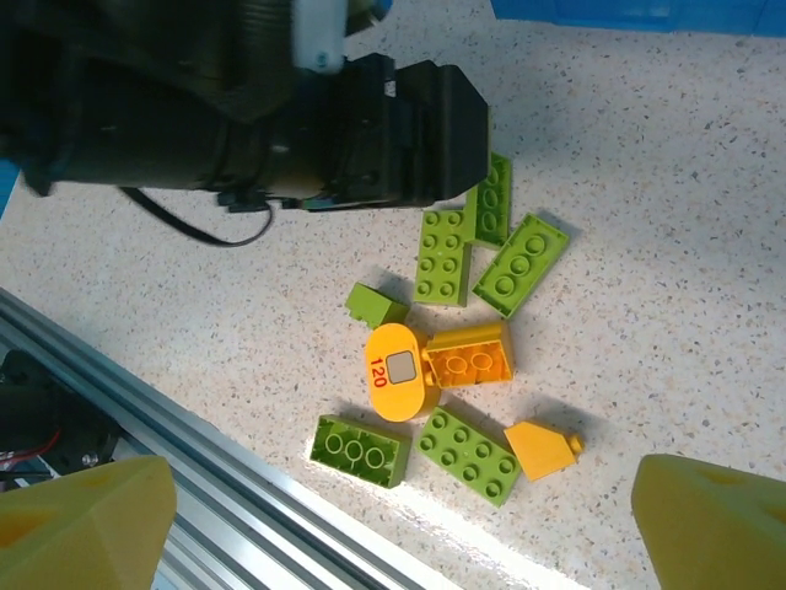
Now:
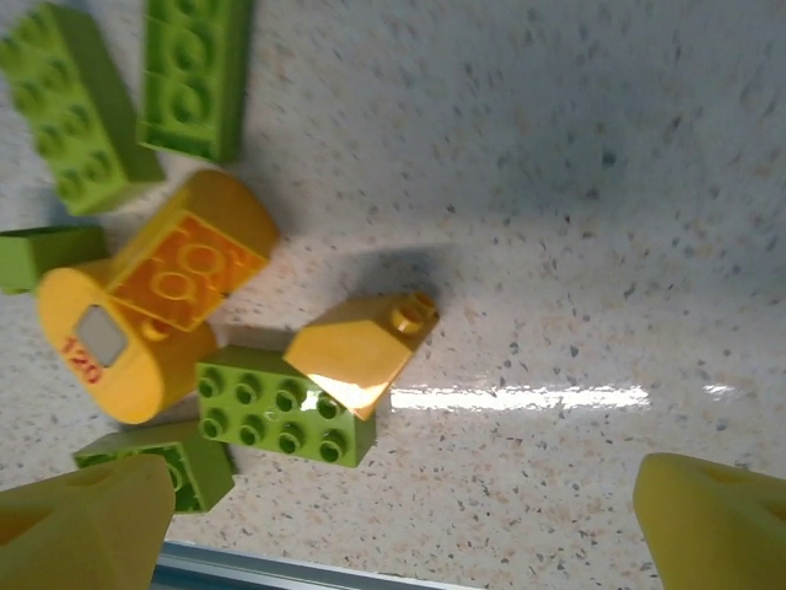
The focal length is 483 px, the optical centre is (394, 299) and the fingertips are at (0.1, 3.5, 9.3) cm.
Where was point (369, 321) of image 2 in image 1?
[561, 435]
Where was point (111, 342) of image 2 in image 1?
[405, 373]
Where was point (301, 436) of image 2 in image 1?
[477, 474]
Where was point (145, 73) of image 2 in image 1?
[491, 263]
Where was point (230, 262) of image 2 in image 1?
[491, 369]
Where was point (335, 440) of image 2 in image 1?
[498, 486]
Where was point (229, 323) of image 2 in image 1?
[453, 394]
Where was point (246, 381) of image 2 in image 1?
[463, 430]
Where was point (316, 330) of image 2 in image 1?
[530, 425]
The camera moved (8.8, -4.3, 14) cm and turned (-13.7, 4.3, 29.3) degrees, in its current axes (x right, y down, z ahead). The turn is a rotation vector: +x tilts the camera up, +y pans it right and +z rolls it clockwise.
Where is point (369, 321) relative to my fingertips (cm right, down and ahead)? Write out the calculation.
Match in image 1: (561, 435)
Lens distortion: small
Corrected for the turn = (561, 435) rotated by (13.7, -4.3, -29.3) degrees = (535, 234)
Shift in x = 535 − 369 = 166 px
Pixels from centre = 535 − 394 = 141 px
Depth = (focal length × move right − pixels from centre × move ahead) / shift = (483 × 8.8 − 141 × 14) / 166 = (4250.4 − 1974) / 166 = 2276.4 / 166 = 13.7 cm
Right of the camera = (x − centre x) × depth / focal length = (369 − 394) × 13.7 / 483 = -0.7 cm
Down from the camera = (y − centre y) × depth / focal length = (321 − 299) × 13.7 / 483 = 0.6 cm
From the fingertips = (right, down, depth) − fingertips = (-0.7, 0.6, 13.7) − (0.1, 3.5, 9.3) = (-0.8, -2.9, 4.4) cm
Between the fingers? no
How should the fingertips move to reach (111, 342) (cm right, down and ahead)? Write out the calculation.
Match in image 1: (405, 373)
Lens distortion: small
Corrected for the turn = (405, 373) rotated by (13.7, -4.3, -29.3) degrees = (376, 256)
Shift in x = 376 − 111 = 265 px
Pixels from centre = 376 − 394 = -18 px
Depth = (focal length × move right − pixels from centre × move ahead) / shift = (483 × 8.8 − (-18) × 14) / 265 = (4250.4 − (-252)) / 265 = 4502.4 / 265 = 17.0 cm
Right of the camera = (x − centre x) × depth / focal length = (111 − 394) × 17.0 / 483 = -10.0 cm
Down from the camera = (y − centre y) × depth / focal length = (342 − 299) × 17.0 / 483 = 1.5 cm
From the fingertips = (right, down, depth) − fingertips = (-10.0, 1.5, 17.0) − (0.1, 3.5, 9.3) = (-10.1, -2.0, 7.7) cm
Between the fingers? no
